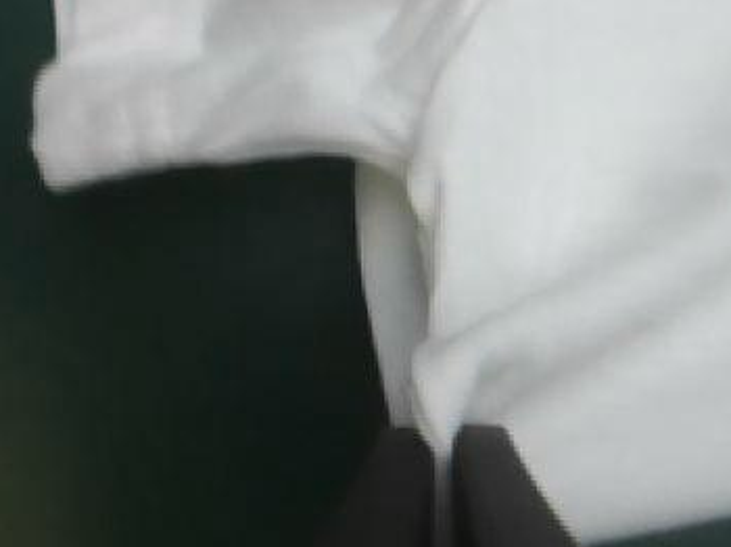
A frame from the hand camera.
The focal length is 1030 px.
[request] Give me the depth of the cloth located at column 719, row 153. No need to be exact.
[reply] 18 centimetres
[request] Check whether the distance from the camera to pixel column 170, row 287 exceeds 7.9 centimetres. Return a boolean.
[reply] True
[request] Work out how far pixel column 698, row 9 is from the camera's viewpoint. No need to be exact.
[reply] 18 centimetres
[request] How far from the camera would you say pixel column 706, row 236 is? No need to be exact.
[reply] 18 centimetres
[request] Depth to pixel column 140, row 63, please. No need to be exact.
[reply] 19 centimetres
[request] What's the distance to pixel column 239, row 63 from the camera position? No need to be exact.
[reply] 18 centimetres
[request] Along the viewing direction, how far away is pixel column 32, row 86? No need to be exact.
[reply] 19 centimetres
